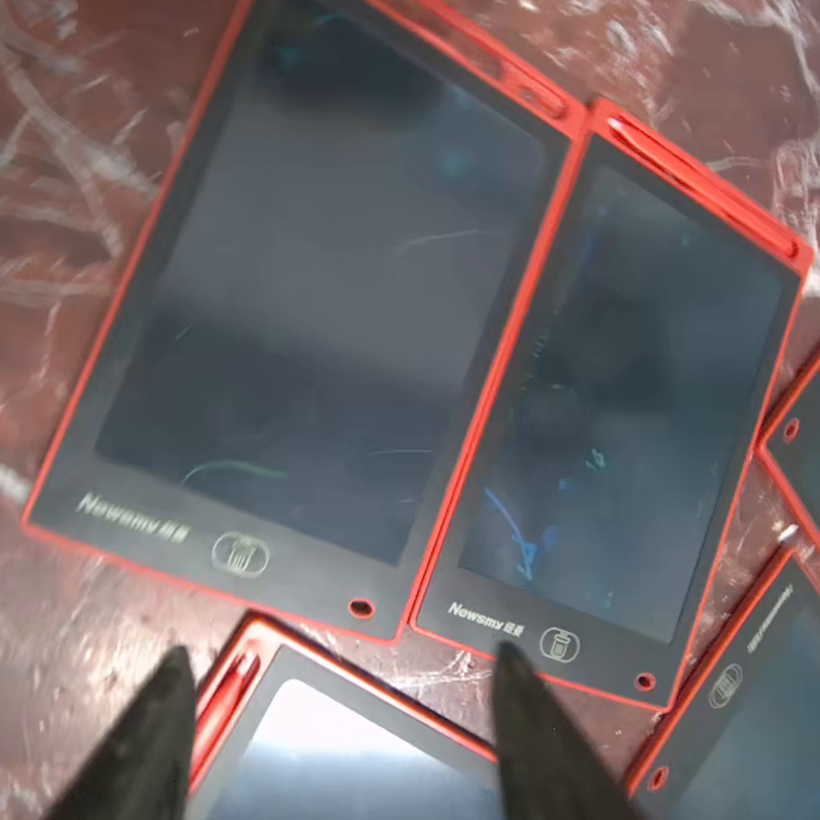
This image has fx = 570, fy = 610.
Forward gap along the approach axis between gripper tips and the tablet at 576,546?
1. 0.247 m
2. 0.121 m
2. 0.121 m

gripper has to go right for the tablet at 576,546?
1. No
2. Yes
2. Yes

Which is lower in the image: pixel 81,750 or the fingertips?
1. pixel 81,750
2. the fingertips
1. pixel 81,750

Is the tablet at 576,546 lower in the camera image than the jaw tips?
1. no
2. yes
1. no

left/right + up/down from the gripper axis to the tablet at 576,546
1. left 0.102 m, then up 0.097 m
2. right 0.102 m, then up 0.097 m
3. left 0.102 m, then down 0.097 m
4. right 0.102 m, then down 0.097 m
4. right 0.102 m, then down 0.097 m

